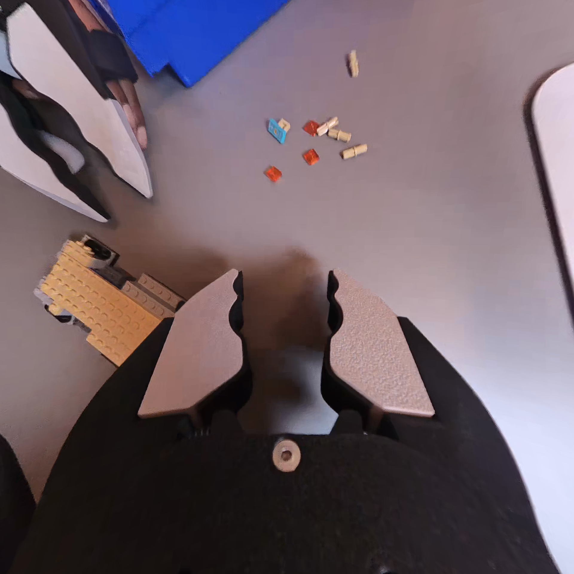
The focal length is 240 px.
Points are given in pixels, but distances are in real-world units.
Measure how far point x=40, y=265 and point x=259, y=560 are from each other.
272 millimeters
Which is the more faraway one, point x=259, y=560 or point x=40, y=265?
point x=40, y=265
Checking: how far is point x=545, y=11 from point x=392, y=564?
294 millimeters
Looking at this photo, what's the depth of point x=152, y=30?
154 millimeters
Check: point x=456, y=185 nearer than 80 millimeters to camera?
no
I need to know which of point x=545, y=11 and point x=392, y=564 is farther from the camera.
point x=545, y=11
